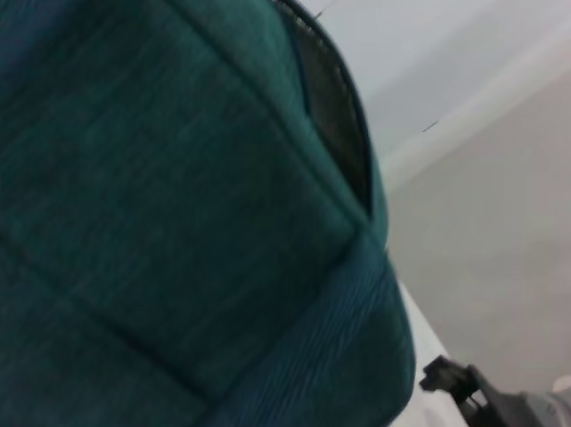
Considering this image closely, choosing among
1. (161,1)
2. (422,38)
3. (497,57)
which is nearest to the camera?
(161,1)

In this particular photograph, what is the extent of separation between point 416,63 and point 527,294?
2.496 ft

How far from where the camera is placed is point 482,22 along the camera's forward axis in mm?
1048

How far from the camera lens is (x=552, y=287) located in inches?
61.66

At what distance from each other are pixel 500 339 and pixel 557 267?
218mm

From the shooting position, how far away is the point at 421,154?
1.544 meters

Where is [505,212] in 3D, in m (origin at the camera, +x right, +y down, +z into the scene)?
(0.517, -0.002, 1.582)

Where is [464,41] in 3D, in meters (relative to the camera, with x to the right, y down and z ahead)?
(0.290, -0.280, 1.085)

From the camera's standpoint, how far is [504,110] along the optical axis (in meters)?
1.552

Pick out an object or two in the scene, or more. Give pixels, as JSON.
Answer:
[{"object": "bag", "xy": [144, 208]}]

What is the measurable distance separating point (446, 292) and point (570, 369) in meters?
0.324

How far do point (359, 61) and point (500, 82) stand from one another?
20.50 inches

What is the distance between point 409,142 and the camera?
1.437 meters

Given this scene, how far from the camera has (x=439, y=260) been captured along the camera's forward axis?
1642 millimetres

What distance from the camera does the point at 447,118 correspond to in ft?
4.650

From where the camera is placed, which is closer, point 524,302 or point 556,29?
point 556,29

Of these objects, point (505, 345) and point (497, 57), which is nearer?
point (497, 57)

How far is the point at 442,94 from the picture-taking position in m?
1.264
